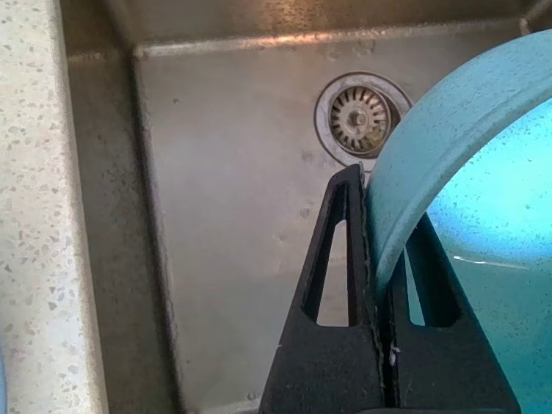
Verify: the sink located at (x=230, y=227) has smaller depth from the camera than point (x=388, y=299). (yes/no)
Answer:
no
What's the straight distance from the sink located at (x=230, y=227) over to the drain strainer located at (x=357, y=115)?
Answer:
Roughly 0.175 m.
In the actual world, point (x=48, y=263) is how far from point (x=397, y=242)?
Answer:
Best guess: 0.204 m.
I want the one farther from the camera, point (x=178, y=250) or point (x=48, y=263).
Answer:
It's point (x=178, y=250).
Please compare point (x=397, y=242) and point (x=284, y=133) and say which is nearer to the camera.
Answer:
Point (x=397, y=242) is closer.
